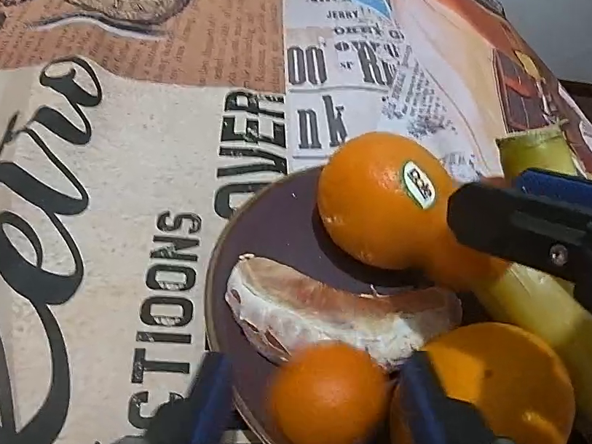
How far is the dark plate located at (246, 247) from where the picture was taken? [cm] Its depth is about 19.1 cm.
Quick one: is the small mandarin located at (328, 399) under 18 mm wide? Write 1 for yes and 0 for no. 0
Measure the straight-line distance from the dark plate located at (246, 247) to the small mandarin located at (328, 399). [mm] Roughly 83 mm.
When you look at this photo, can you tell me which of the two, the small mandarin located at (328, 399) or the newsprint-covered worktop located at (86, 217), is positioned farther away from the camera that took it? The newsprint-covered worktop is the farther one.
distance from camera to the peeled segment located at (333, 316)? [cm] That's 16.4 cm.
